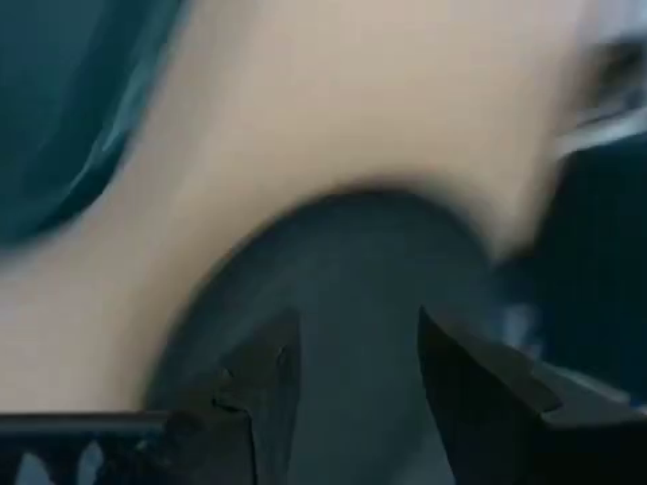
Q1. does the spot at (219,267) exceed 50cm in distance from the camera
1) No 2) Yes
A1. 1

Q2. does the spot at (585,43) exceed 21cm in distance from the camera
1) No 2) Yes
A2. 2

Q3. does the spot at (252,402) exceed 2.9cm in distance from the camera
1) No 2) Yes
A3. 2

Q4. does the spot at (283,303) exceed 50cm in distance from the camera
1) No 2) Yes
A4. 1

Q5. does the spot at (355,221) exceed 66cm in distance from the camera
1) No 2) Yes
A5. 1

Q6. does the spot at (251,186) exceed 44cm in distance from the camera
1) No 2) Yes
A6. 1

